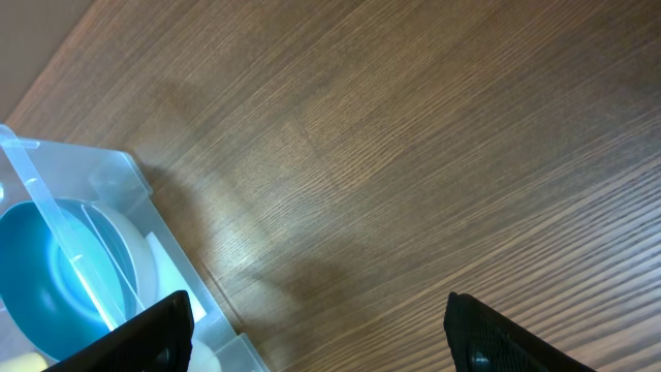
| the surface at (304, 226) depth estimate | 356 millimeters |
| depth reading for the surface at (451, 162) | 308 millimeters |
| the surface at (138, 99) distance from viewpoint | 408 millimeters |
| sensor-to-surface at (514, 340) distance | 66 millimeters |
| camera depth of the surface at (349, 118) | 333 millimeters |
| depth margin the surface at (256, 35) over the surface at (543, 348) | 294 millimeters |
| distance the surface at (304, 226) to the surface at (543, 348) | 302 millimeters |
